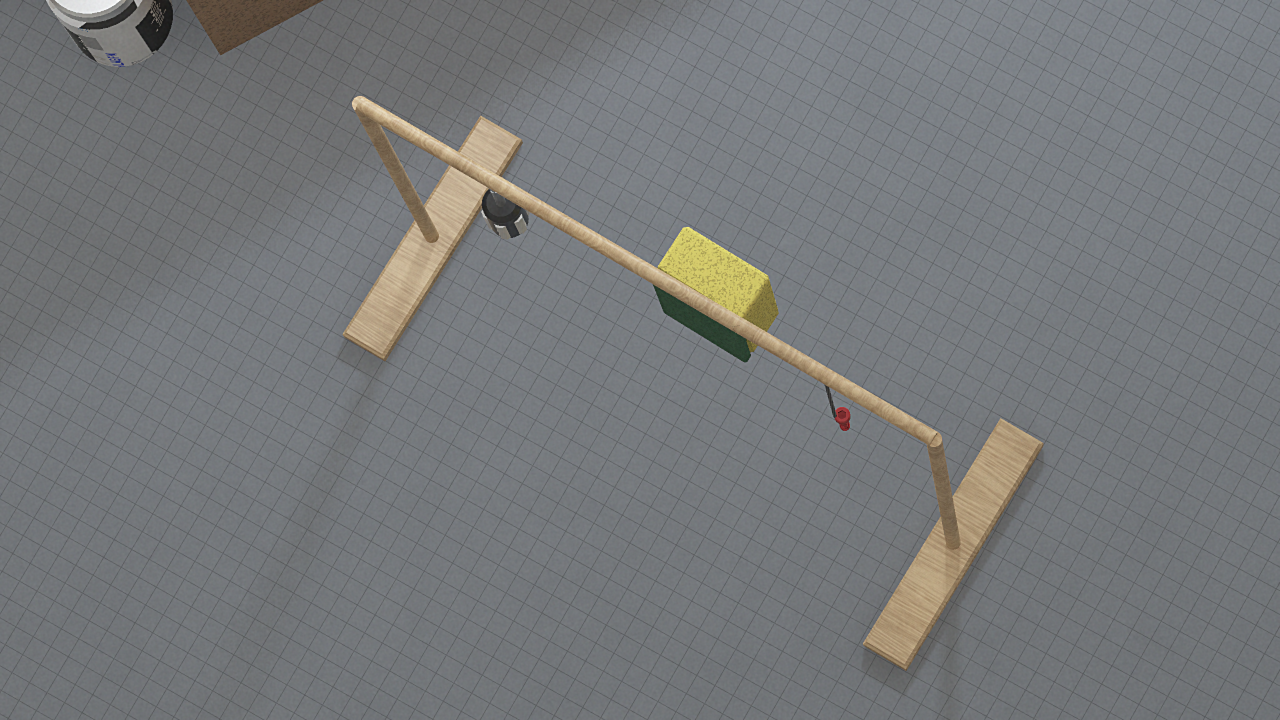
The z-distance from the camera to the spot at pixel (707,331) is 3.07 metres.
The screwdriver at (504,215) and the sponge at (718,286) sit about 0.15 metres from each other.
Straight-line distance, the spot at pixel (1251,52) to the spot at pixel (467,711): 0.62 metres.
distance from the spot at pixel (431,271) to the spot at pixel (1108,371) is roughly 0.42 metres
